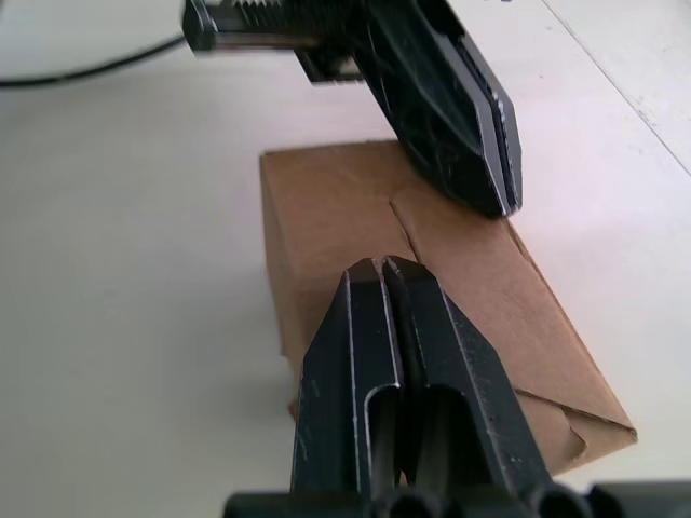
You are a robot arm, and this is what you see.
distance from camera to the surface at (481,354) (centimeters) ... 6.6
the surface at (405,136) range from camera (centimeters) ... 12.5
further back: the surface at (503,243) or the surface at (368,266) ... surface at (503,243)
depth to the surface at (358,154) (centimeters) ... 13.2
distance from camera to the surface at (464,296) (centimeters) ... 10.5
